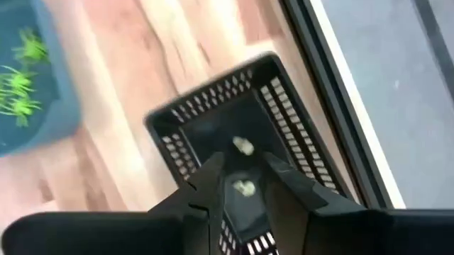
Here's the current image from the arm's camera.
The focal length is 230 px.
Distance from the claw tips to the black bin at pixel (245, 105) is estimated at 12.0 cm.
